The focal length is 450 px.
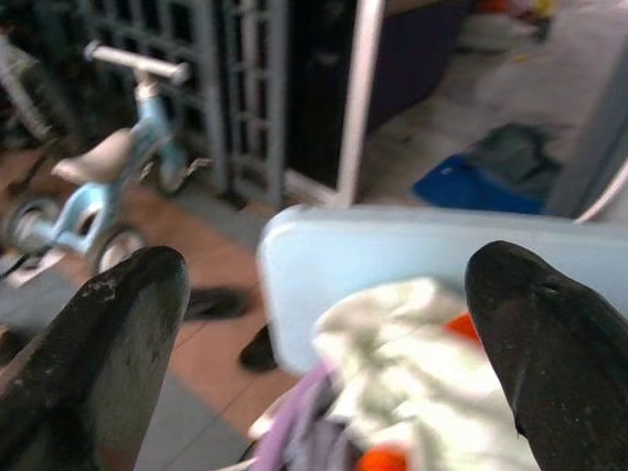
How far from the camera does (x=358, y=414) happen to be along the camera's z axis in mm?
260

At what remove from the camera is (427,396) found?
245 mm

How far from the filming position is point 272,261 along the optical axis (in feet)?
1.195

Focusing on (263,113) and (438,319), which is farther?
(263,113)

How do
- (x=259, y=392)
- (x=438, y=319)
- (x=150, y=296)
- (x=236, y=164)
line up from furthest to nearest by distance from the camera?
(x=236, y=164), (x=259, y=392), (x=438, y=319), (x=150, y=296)

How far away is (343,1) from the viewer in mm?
1001

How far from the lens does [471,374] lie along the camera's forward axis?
0.812 feet

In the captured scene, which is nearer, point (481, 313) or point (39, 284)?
point (481, 313)

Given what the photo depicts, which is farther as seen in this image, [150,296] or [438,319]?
[438,319]

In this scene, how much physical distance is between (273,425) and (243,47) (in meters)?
0.971

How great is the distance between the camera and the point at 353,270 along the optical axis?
36.2 cm

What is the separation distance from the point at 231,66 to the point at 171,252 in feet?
3.590

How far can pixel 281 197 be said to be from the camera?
4.091 feet

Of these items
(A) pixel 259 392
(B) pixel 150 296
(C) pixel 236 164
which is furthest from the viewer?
(C) pixel 236 164

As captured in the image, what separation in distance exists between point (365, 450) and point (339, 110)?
1.008 metres

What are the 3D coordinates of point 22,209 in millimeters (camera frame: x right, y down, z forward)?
(-693, -63, 1047)

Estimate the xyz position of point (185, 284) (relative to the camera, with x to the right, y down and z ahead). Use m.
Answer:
(-0.029, 0.011, 0.103)

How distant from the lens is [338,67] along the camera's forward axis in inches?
42.89

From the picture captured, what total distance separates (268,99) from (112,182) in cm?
42.2

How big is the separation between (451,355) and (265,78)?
93.6cm

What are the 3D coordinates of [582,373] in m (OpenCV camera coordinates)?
(0.039, 0.020, 0.066)

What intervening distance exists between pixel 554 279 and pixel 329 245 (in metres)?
0.275

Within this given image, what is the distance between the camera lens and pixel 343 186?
4.127 feet
